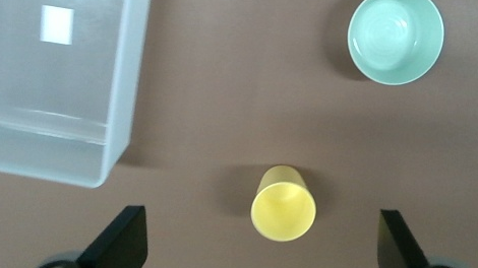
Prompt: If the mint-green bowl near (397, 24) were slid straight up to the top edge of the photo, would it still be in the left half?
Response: no

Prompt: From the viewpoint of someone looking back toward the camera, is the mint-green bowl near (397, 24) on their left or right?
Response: left

